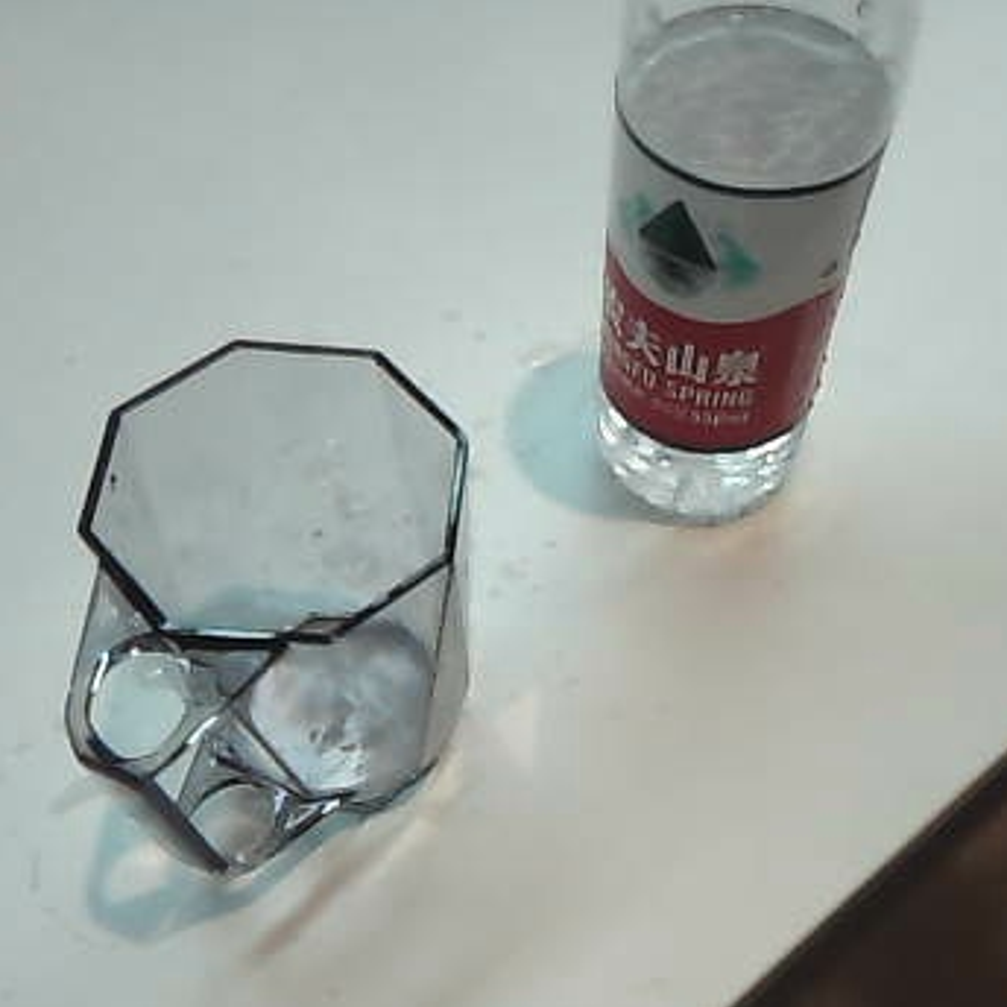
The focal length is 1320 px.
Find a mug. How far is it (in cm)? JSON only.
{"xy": [273, 607], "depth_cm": 38.0}
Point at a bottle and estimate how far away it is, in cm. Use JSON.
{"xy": [733, 264], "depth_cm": 32.1}
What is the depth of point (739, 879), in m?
0.354
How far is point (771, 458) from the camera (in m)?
0.392
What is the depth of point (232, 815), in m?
0.352
